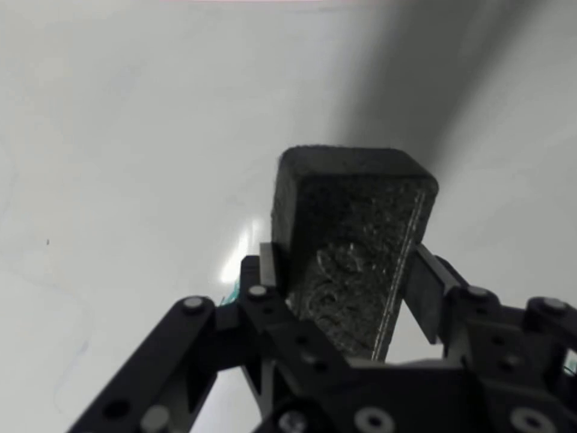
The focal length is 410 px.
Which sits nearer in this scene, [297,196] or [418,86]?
[297,196]

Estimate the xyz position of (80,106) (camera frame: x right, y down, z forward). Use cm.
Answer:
(-12.2, -6.5, 23.4)

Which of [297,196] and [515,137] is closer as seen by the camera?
[297,196]

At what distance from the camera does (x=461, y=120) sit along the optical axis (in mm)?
242

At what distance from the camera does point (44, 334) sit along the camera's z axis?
274mm

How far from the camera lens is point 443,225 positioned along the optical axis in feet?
0.853

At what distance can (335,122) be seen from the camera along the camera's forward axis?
0.243m

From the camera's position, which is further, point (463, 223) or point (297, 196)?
point (463, 223)

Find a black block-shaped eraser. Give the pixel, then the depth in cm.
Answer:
(361, 228), 14.5 cm

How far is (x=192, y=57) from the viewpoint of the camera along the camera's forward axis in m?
0.229

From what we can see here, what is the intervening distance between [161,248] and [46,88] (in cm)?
11.6

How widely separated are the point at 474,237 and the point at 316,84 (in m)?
0.135

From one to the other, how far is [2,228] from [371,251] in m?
0.237

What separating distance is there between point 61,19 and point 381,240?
8.23 inches

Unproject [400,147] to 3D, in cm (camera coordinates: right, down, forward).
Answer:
(6.5, -4.1, 24.7)

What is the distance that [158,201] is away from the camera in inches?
10.00

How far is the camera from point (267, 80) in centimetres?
23.4

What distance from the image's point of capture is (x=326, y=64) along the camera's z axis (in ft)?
0.761
